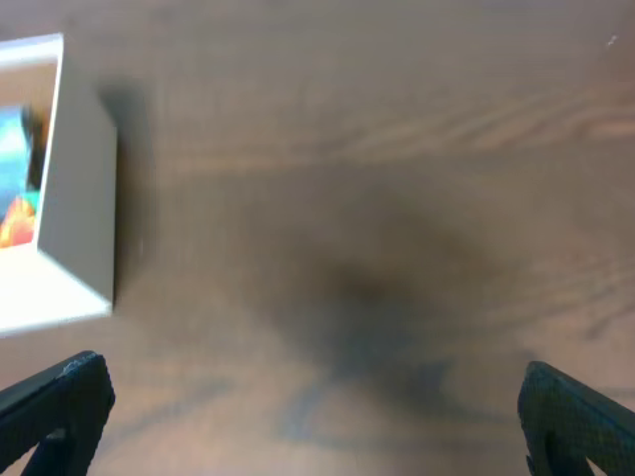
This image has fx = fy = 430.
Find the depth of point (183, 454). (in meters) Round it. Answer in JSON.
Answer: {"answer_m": 0.27}
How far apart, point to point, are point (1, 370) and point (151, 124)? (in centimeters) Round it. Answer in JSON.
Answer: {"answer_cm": 24}
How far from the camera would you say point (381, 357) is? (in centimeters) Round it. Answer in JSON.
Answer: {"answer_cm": 30}
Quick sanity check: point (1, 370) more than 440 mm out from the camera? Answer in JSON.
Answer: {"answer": false}
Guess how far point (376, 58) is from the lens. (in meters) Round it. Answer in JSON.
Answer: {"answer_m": 0.45}
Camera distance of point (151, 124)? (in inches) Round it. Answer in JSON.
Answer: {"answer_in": 16}
